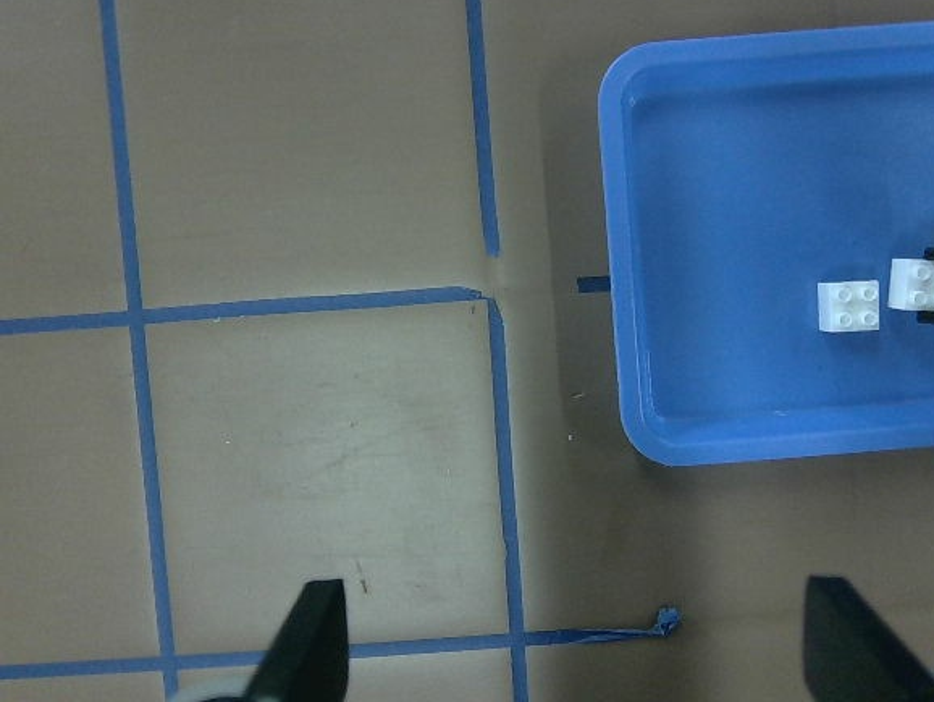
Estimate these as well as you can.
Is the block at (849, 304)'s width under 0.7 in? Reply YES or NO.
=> NO
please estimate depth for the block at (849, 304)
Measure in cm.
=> The block at (849, 304) appears at a camera distance of 48.1 cm.
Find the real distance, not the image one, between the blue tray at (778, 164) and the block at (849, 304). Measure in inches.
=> The distance of the blue tray at (778, 164) from the block at (849, 304) is about 4.1 in.
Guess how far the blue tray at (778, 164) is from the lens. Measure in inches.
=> The camera sees the blue tray at (778, 164) at a depth of 19.5 in.
